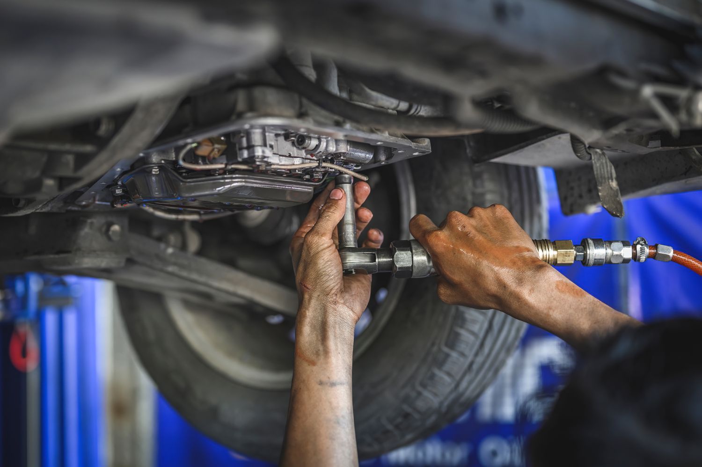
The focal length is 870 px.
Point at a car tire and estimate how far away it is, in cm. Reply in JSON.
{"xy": [400, 354], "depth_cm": 141.9}
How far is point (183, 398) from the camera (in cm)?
164.6
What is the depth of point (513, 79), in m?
0.839
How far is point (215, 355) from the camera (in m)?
1.686
